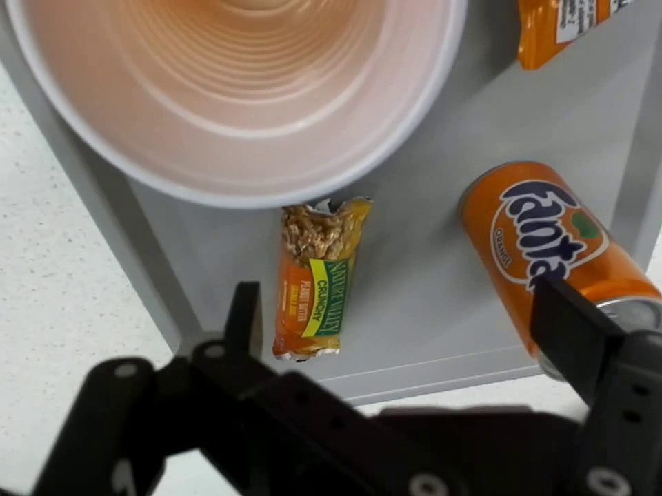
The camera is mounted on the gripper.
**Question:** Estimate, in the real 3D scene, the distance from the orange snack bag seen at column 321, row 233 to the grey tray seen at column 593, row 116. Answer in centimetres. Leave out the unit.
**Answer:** 15.2

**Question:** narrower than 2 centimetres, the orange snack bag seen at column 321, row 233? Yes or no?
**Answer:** No

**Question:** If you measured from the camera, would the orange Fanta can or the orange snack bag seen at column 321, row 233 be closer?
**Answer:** orange Fanta can

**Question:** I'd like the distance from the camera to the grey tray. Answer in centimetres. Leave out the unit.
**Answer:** 25.8

